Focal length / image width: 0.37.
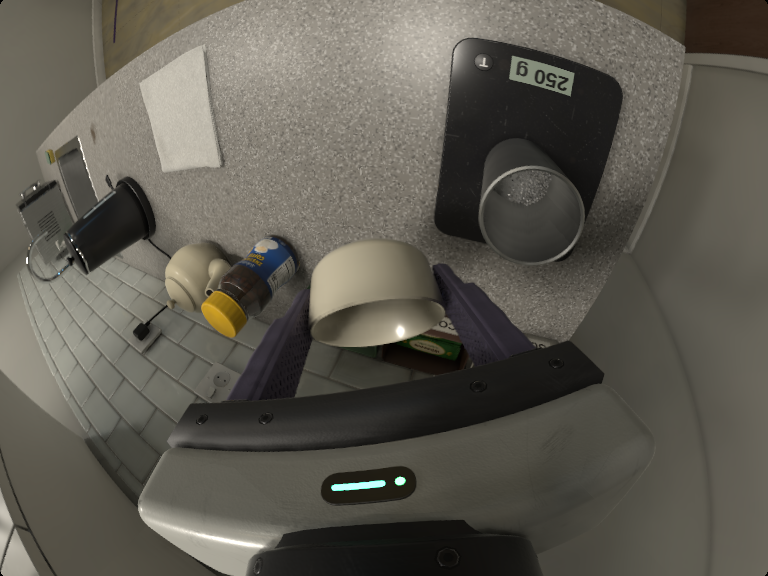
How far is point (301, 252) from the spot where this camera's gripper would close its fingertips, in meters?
0.275

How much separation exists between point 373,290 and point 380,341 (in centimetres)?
8.4

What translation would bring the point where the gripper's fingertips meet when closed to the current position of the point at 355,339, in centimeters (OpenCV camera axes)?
(-1.5, 3.6, 0.6)

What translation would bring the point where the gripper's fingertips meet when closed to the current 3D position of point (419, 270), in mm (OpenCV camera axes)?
(27, -13, -48)

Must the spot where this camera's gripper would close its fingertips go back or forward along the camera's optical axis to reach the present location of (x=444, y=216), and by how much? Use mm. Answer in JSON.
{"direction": "forward", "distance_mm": 104}

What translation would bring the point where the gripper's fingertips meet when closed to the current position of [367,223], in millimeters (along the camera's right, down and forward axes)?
(-15, -88, 165)

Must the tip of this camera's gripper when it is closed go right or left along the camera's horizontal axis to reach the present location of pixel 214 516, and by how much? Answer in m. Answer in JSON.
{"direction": "left", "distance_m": 0.029}

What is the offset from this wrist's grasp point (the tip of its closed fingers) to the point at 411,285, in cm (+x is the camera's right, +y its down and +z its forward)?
(2.1, -0.4, -5.9)

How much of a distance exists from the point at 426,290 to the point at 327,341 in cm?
8.3

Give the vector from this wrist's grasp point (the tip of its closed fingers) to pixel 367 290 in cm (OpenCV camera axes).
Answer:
(-0.1, -0.1, -6.5)

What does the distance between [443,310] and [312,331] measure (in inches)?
3.18

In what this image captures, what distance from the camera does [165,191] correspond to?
462mm

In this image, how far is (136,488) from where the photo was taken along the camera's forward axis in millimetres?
295

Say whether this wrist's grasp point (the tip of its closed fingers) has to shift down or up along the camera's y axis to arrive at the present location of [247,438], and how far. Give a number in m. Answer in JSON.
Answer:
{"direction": "down", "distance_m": 0.037}

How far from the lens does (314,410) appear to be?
2.82 inches

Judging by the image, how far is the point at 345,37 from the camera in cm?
22.2

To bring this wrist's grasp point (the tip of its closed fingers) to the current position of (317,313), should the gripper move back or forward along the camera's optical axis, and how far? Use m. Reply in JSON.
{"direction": "back", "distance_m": 0.055}

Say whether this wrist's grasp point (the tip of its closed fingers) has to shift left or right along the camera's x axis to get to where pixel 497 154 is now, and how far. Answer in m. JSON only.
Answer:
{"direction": "right", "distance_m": 0.100}

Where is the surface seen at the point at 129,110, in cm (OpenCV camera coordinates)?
(-53.0, -36.9, 34.7)

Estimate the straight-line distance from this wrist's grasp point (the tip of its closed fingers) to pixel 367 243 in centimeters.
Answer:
5.6
